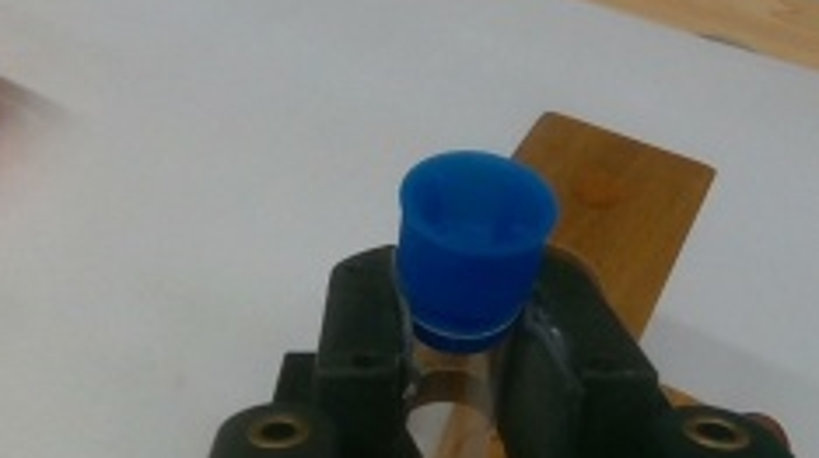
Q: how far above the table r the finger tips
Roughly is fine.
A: 9 cm
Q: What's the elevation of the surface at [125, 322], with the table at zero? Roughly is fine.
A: 0 cm
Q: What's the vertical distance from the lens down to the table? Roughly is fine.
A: 18 cm
